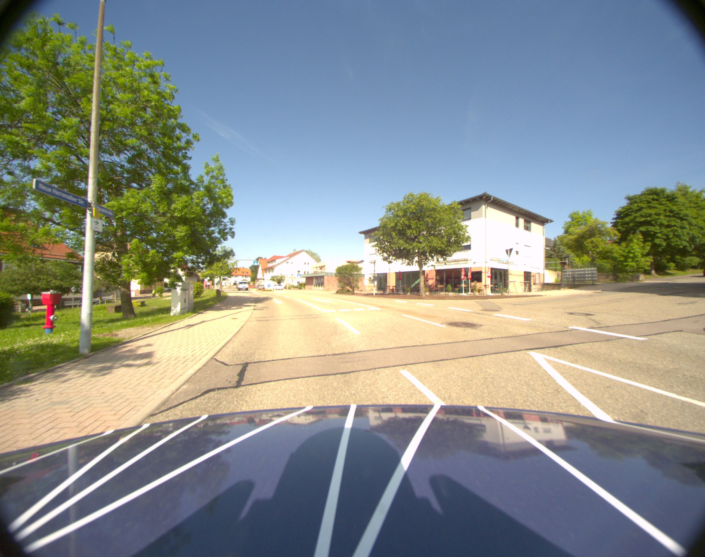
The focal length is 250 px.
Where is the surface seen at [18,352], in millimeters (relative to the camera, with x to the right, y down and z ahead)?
(-7638, 1611, 5643)

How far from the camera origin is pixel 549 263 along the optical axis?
105 ft

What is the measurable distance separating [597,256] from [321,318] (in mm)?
38801

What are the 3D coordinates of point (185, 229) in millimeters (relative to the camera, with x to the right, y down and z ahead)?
(-6142, -1868, 9007)

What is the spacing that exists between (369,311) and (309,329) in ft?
18.1

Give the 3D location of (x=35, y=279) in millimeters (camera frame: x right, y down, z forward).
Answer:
(-44174, -286, 34369)

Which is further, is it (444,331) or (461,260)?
(461,260)

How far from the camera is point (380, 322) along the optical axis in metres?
9.76

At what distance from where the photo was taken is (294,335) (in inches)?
299

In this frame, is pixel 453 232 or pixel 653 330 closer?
pixel 653 330

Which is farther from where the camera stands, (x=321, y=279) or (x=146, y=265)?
(x=321, y=279)

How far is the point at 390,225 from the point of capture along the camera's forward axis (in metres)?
18.3

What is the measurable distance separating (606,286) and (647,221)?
47.6 ft

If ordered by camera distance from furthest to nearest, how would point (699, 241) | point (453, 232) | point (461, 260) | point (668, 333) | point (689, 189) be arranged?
point (689, 189) → point (699, 241) → point (461, 260) → point (453, 232) → point (668, 333)

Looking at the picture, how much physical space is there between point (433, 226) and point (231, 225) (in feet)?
49.6

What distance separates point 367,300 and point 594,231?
31.8 m

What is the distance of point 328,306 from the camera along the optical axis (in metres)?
15.7

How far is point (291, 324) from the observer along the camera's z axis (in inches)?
373

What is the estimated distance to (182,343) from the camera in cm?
648

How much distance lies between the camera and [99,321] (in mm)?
13836

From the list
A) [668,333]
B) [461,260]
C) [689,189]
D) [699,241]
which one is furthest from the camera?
[689,189]

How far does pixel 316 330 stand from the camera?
8311 mm

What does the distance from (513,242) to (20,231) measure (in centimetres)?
3185
